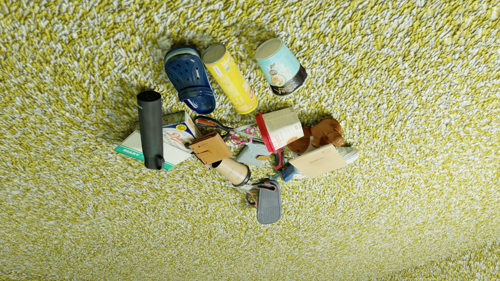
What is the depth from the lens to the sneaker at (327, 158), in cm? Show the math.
Edges: (296, 170), (355, 148)
Physical span across the view ≈ 22.4 cm
Apparent span = √((355 - 296)² + (170 - 148)²) = 63 px
Focal length ≈ 360 px
Distance = focal length × physical span / apparent span = 360 × 22.4 / 63 = 128.0 cm
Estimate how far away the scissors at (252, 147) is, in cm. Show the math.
Edges: (233, 129), (268, 158)
Physical span across the view ≈ 15.6 cm
Apparent span = √((268 - 233)² + (158 - 129)²) = 45 px
Distance = focal length × physical span / apparent span = 360 × 15.6 / 45 = 124.8 cm
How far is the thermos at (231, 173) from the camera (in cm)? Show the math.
Edges: (219, 160), (246, 183)
Physical span across the view ≈ 13.1 cm
Apparent span = √((246 - 219)² + (183 - 160)²) = 35 px
Distance = focal length × physical span / apparent span = 360 × 13.1 / 35 = 134.7 cm
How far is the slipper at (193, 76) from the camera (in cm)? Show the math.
Edges: (177, 46), (202, 114)
Physical span across the view ≈ 19.5 cm
Apparent span = √((202 - 177)² + (114 - 46)²) = 72 px
Distance = focal length × physical span / apparent span = 360 × 19.5 / 72 = 97.5 cm
